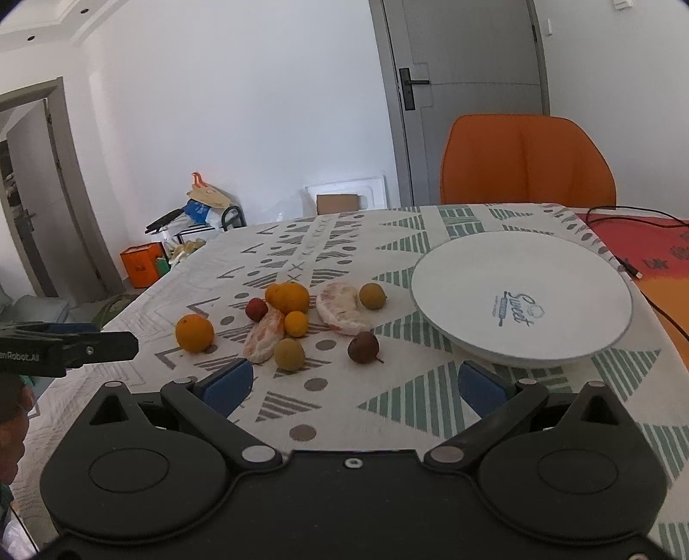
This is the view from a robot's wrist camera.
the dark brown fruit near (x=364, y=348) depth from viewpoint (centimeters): 25.4
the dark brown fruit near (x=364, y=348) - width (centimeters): 2.6
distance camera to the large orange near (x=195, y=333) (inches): 11.6
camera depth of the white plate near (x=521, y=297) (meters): 0.287
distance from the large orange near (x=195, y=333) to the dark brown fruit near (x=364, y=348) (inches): 6.8
